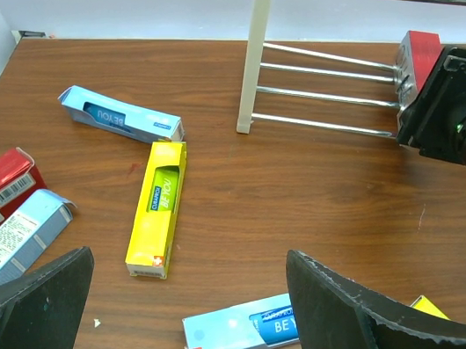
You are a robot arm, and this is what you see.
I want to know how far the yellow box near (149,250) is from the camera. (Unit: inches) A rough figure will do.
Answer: approximately 13 in
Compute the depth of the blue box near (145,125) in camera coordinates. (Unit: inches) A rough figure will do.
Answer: approximately 17 in
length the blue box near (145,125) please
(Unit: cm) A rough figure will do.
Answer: approximately 17 cm
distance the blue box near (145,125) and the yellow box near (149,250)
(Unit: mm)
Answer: approximately 170 mm
